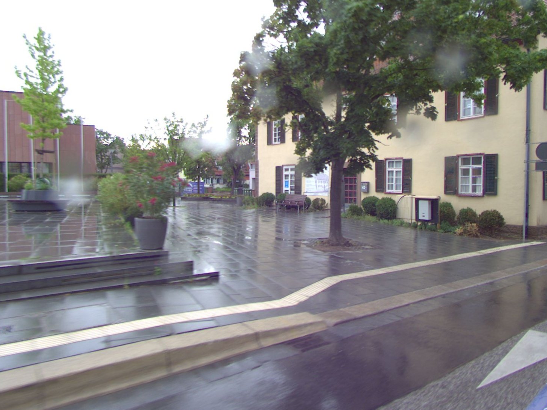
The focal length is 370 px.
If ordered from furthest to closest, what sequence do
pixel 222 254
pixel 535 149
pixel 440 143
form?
pixel 440 143 > pixel 535 149 > pixel 222 254

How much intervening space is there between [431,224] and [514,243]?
122 inches

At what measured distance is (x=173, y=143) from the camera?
2537cm

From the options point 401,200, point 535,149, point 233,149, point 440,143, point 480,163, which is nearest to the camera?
point 535,149

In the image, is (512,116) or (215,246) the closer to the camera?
(215,246)

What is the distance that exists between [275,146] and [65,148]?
27388 mm

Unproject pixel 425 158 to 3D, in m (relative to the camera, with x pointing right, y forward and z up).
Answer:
(6.54, 16.42, 1.93)

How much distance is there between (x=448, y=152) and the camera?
51.1 feet

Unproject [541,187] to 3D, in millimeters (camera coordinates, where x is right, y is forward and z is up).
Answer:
(9175, 13175, 565)

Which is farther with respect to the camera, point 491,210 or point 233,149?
point 233,149

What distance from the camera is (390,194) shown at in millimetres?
17882

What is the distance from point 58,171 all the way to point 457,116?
32.7 meters

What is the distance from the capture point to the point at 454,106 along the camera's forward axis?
15.2 metres

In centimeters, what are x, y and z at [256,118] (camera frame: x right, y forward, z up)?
(-50, 1047, 235)

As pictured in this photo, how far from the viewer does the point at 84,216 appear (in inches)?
507

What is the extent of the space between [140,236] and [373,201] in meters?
12.9

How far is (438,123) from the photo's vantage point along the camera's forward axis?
15809mm

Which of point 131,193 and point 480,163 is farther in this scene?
point 480,163

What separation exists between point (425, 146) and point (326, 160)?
28.8 feet

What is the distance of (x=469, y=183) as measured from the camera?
1510cm

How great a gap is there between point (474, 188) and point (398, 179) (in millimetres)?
3223

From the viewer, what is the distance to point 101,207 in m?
10.1

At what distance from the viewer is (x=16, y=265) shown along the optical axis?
210 inches
